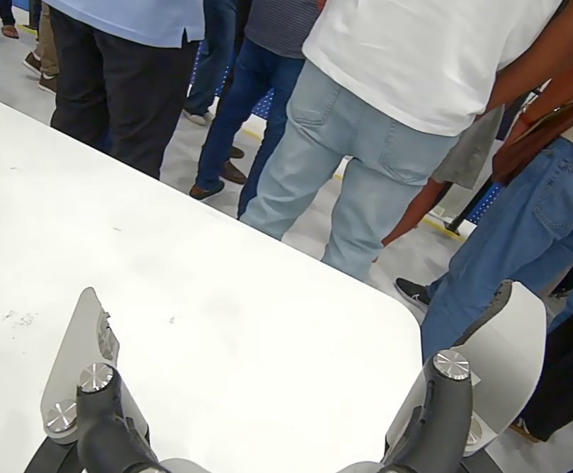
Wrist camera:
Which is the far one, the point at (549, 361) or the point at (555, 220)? The point at (549, 361).
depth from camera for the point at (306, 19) ~46.0 inches.
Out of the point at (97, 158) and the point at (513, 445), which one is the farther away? The point at (513, 445).
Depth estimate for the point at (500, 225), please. ~37.9 inches.
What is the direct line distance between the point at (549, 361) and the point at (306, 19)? ~60.4 inches.
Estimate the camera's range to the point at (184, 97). ~39.7 inches.
